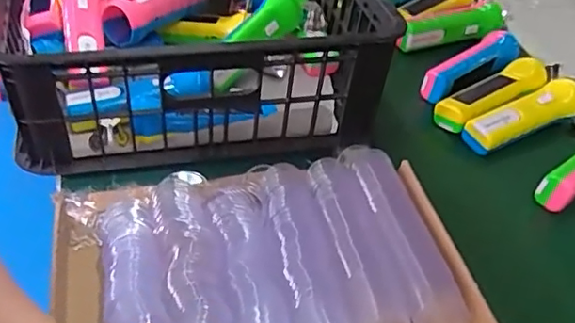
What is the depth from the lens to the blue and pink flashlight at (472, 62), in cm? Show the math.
Edges: (420, 96), (516, 38)
Actual span across the view ≈ 14.7 cm
Span in the image = √((516 − 420)² + (96 − 38)²) = 112 px
Focal length ≈ 560 px
Distance from the camera = focal length × actual span / span in the image = 560 × 14.7 / 112 = 73.5 cm
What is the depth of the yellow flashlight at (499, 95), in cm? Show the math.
Edges: (436, 125), (544, 64)
Actual span across the view ≈ 15.6 cm
Span in the image = √((544 − 436)² + (125 − 64)²) = 124 px
Distance from the camera = focal length × actual span / span in the image = 560 × 15.6 / 124 = 70.5 cm
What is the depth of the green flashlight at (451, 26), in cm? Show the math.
Edges: (398, 39), (505, 20)
Actual span across the view ≈ 16.0 cm
Span in the image = √((505 − 398)² + (39 − 20)²) = 109 px
Distance from the camera = focal length × actual span / span in the image = 560 × 16.0 / 109 = 82.2 cm
